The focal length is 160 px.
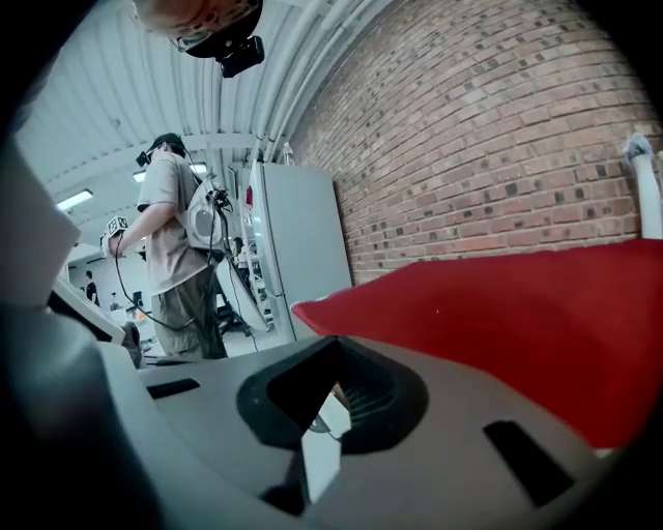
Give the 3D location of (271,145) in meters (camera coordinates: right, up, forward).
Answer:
(-0.831, 1.589, 1.763)

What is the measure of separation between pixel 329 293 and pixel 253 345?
1.362 m

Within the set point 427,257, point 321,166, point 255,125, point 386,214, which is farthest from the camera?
point 255,125

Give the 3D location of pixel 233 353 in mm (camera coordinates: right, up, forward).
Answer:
(-1152, -1061, 1486)

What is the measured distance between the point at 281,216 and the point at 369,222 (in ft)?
1.792

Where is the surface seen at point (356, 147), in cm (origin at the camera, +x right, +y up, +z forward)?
(15.8, 76.4, 90.2)

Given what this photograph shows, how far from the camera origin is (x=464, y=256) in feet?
1.776

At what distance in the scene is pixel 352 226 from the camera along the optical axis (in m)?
1.106

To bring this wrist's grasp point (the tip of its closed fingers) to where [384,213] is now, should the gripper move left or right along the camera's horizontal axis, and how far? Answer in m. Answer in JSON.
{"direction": "right", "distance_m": 0.304}

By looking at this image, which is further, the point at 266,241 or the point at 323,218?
the point at 323,218

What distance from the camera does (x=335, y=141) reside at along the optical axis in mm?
1064

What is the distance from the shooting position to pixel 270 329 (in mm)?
2019

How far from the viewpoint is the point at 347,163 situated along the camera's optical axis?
1.009 m

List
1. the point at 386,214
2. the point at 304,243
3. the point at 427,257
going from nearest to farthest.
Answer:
the point at 427,257, the point at 386,214, the point at 304,243

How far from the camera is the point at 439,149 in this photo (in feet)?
1.685

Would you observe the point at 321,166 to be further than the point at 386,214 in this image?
Yes

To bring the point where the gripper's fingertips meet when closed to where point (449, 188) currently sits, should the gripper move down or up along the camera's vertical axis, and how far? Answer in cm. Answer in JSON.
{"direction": "up", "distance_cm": 36.2}

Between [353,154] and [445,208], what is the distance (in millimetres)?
714

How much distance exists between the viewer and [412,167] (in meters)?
0.645

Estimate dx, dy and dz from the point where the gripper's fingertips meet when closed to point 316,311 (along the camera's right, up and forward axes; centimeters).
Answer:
(-2.5, -4.1, 18.5)

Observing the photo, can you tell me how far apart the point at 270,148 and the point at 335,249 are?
1.884 meters

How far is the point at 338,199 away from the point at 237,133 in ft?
6.960

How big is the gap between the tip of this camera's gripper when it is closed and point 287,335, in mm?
923

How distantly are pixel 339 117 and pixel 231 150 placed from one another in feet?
7.195

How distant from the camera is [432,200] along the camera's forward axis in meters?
0.610

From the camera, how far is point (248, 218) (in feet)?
6.554

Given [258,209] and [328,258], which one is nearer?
[258,209]
